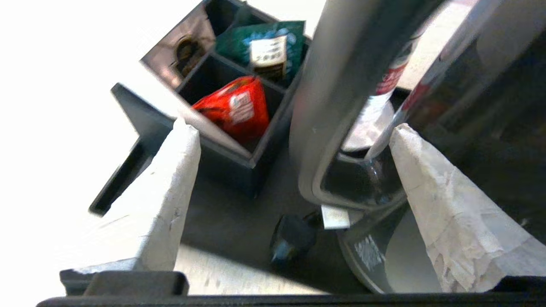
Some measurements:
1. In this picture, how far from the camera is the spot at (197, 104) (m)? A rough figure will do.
The spot at (197, 104) sits about 0.23 m away.
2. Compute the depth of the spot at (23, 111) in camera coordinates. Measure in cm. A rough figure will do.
27 cm from the camera.
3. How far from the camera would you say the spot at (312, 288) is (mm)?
Maybe 218 mm.
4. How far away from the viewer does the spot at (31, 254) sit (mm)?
Its depth is about 205 mm.
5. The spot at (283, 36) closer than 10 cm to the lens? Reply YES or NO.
NO
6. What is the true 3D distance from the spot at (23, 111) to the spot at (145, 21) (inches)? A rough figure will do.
Straight line: 7 in.
